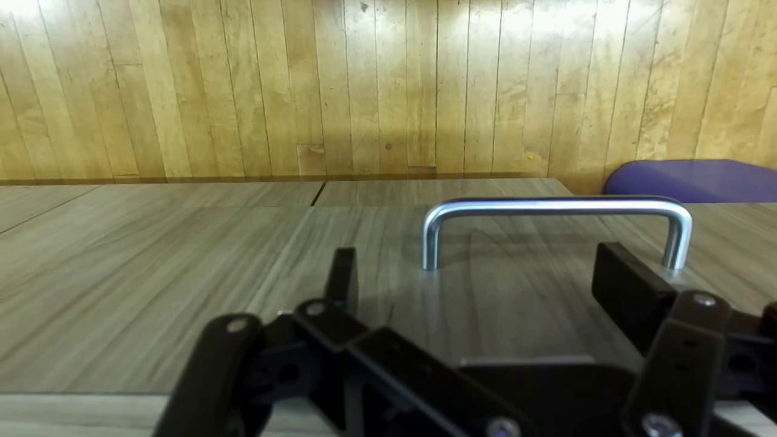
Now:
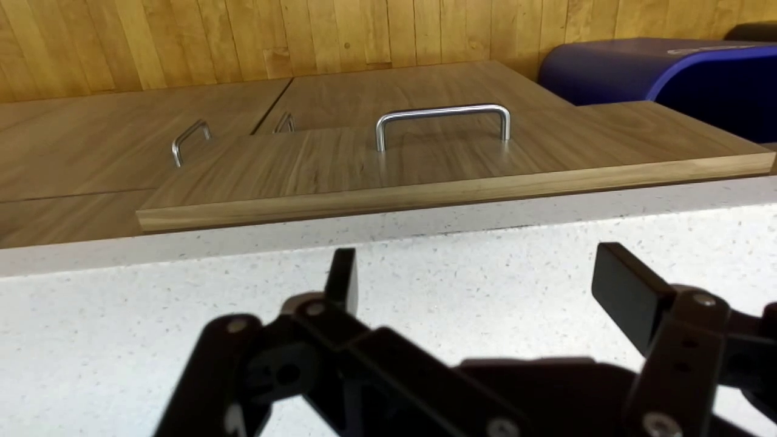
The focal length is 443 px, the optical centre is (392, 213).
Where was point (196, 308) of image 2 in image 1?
out of view
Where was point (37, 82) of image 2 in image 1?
[59, 162]
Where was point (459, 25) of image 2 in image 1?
[515, 134]
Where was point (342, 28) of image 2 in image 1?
[385, 128]
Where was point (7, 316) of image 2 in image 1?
out of view
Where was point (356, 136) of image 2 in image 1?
hidden
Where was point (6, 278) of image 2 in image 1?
out of view
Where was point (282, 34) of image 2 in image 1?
[319, 130]
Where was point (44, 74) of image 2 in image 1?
[67, 154]
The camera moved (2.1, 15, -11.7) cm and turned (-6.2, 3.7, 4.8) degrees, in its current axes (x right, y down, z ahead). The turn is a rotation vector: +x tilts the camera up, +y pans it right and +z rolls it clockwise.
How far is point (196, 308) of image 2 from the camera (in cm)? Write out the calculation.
Match in image 1: out of view, so can't triangulate
Depth by eye ≈ 27.2 cm
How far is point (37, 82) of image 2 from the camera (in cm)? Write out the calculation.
Match in image 1: (59, 162)
Lens distortion: small
Corrected for the turn = (59, 162) rotated by (6.2, -3.7, -4.8) degrees = (1, 140)
Shift in y = 140 − 82 = 58 px
Pixels from centre = 140 − 213 = -73 px
Depth = (focal length × move down − pixels from centre × move ahead) / shift = (443 × 15 − (-73) × (-11.7)) / 58 = (6645 − 854.1) / 58 = 5790.9 / 58 = 99.8 cm
